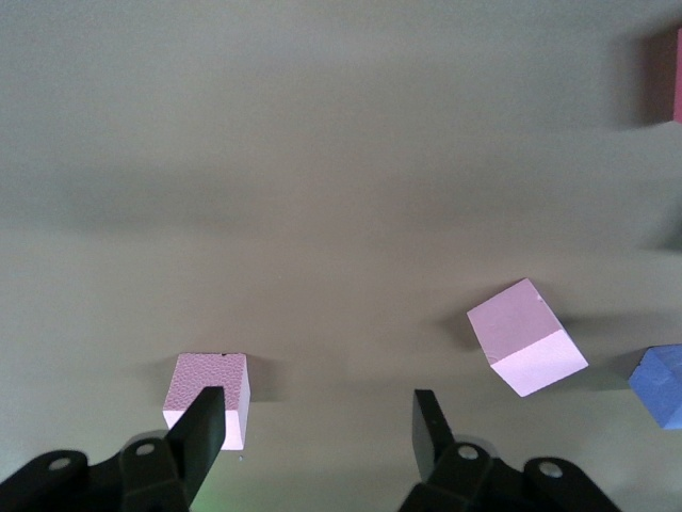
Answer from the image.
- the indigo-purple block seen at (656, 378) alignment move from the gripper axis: Right: 0.33 m; down: 0.08 m.
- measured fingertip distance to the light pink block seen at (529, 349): 0.21 m.
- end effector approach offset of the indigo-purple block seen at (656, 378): 0.24 m.
